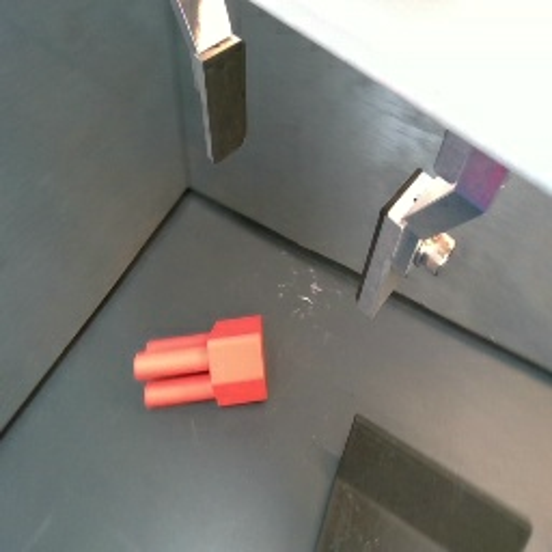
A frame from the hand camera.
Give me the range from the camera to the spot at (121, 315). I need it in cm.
Approximately 33.0 centimetres.
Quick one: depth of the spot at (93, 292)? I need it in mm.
I'd say 325 millimetres.
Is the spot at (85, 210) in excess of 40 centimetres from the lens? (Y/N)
N
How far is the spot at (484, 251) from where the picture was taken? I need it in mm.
I'd say 306 millimetres.
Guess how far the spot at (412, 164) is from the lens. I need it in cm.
The spot at (412, 164) sits about 32.2 centimetres away.
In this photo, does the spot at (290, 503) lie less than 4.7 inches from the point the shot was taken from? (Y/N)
N
